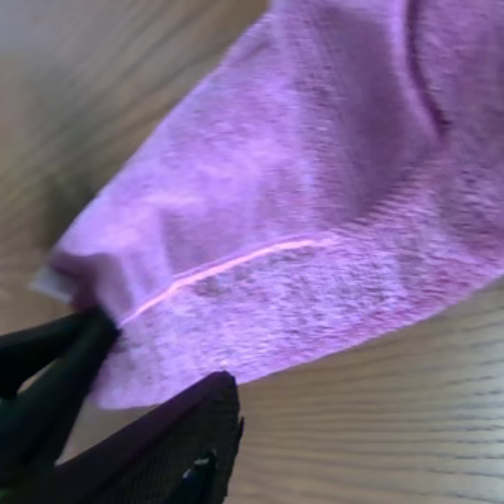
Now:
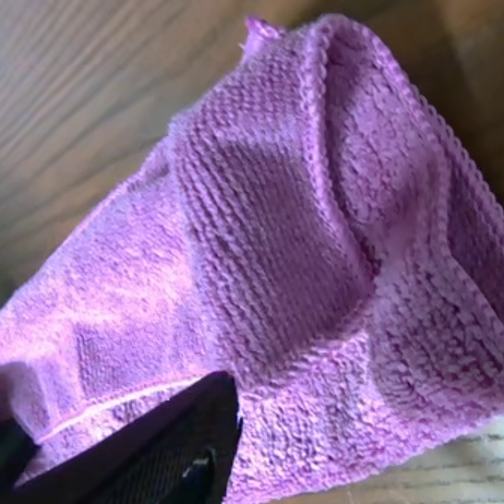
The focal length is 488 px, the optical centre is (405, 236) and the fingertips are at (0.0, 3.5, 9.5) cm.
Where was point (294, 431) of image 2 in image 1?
[366, 283]
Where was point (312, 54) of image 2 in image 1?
out of view
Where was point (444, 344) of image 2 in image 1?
out of view
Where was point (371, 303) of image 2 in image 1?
[442, 153]
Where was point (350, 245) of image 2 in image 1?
[423, 108]
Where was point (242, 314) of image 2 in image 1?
[332, 163]
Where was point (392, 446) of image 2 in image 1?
[459, 274]
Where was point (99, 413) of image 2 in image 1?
[182, 290]
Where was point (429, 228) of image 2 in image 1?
[501, 75]
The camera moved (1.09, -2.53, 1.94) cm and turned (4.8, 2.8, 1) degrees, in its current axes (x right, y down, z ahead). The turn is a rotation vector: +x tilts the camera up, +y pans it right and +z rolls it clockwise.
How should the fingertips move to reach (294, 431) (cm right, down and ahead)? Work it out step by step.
Same point in image 1: (366, 283)
Lens distortion: small
Corrected for the turn = (366, 283) rotated by (-4.8, -2.8, -1) degrees = (342, 326)
Shift in y = 326 - 431 = -105 px
Pixels from centre = 326 - 236 = 90 px
Depth = (focal length × move down - pixels from centre × move ahead) / shift = (488 × (-2.53) - 90 × 1.94) / (-105) = (-1234.64 - 174.6) / (-105) = -1409.24 / (-105) = 13.4 cm
Right of the camera = (x - centre x) × depth / focal length = (294 - 405) × 13.4 / 488 = -3.0 cm
Down from the camera = (y - centre y) × depth / focal length = (431 - 236) × 13.4 / 488 = 5.4 cm
From the fingertips = (right, down, depth) - fingertips = (-3.0, 5.4, 13.4) - (0.0, 3.5, 9.5) = (-3.0, 1.9, 3.9) cm
If I closed now, would that point be between the fingertips? no
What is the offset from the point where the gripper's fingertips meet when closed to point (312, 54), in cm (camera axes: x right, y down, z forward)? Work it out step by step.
Same point in image 1: out of view, so can't triangulate
Depth by eye ≈ 10.0 cm
Right of the camera = (x - centre x) × depth / focal length = (312 - 405) × 10.0 / 488 = -1.9 cm
Down from the camera = (y - centre y) × depth / focal length = (54 - 236) × 10.0 / 488 = -3.7 cm
From the fingertips = (right, down, depth) - fingertips = (-1.9, -3.7, 10.0) - (0.0, 3.5, 9.5) = (-1.9, -7.2, 0.5) cm
If I closed now, would that point be between the fingertips? no
